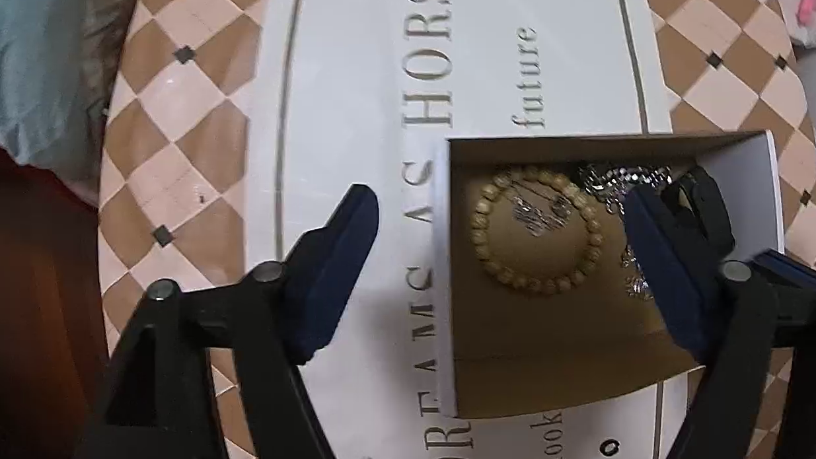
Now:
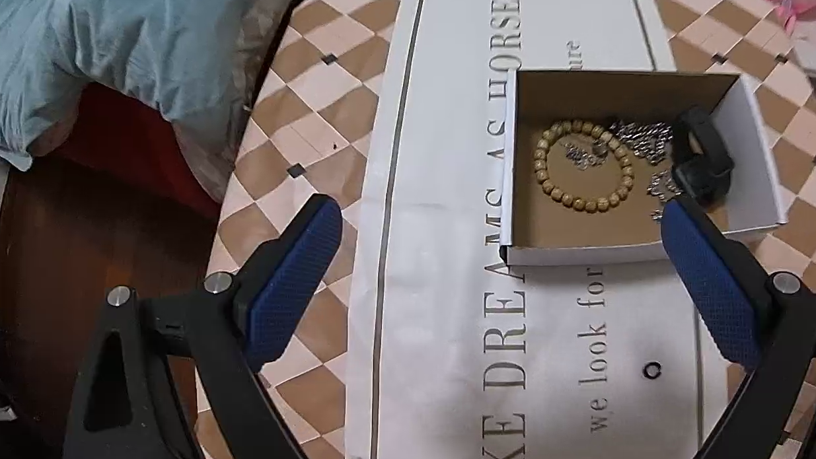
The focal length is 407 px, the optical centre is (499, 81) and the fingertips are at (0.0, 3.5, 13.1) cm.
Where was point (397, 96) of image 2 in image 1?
[274, 118]
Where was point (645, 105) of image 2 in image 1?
[626, 151]
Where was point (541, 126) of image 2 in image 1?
[480, 175]
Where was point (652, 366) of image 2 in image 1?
[609, 444]
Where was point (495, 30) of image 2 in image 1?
[414, 6]
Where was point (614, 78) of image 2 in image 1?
[598, 137]
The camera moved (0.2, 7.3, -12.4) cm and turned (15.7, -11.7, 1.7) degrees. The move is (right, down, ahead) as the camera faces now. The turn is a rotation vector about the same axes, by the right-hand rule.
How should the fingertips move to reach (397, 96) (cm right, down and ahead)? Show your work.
In image 1: (274, 118)
Lens distortion: large, but it mostly cancels out here
With the camera's turn undone = (274, 118) rotated by (-15.7, 11.7, -1.7) degrees = (365, 234)
Disparity in y = 234 - 96 = 138 px
Pixels from centre = 234 - 81 = 153 px
Depth = (focal length · move down - pixels from centre · move ahead) / disparity = (407 · 7.3 - 153 · (-12.4)) / 138 = (2971.1 - (-1897.2)) / 138 = 4868.3 / 138 = 35.3 cm
Right of the camera ≈ -9.1 cm
Down from the camera ≈ 1.4 cm
Offset = (right, down, depth) - fingertips = (-9.1, 1.4, 35.3) - (0.0, 3.5, 13.1) = (-9.1, -2.1, 22.2) cm
Between the fingers? no
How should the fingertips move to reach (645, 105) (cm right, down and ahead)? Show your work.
In image 1: (626, 151)
Lens distortion: small
With the camera's turn undone = (626, 151) rotated by (-15.7, 11.7, -1.7) degrees = (748, 283)
Disparity in y = 283 - 105 = 178 px
Pixels from centre = 283 - 81 = 202 px
Depth = (focal length · move down - pixels from centre · move ahead) / disparity = (407 · 7.3 - 202 · (-12.4)) / 178 = (2971.1 - (-2504.8)) / 178 = 5475.9 / 178 = 30.8 cm
Right of the camera ≈ 11.5 cm
Down from the camera ≈ 1.9 cm
Offset = (right, down, depth) - fingertips = (11.5, 1.9, 30.8) - (0.0, 3.5, 13.1) = (11.5, -1.6, 17.7) cm
Between the fingers? no
